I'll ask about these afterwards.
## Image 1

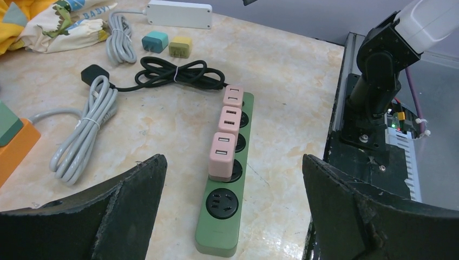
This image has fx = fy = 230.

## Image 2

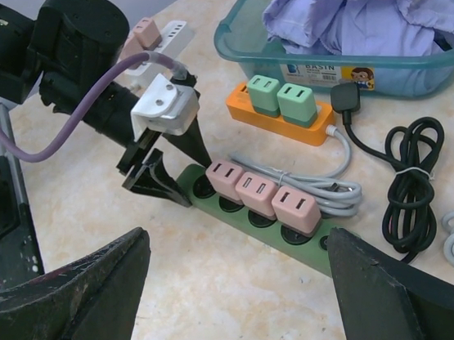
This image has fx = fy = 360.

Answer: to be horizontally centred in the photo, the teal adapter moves left.
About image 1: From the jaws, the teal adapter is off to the left as seen in the photo.
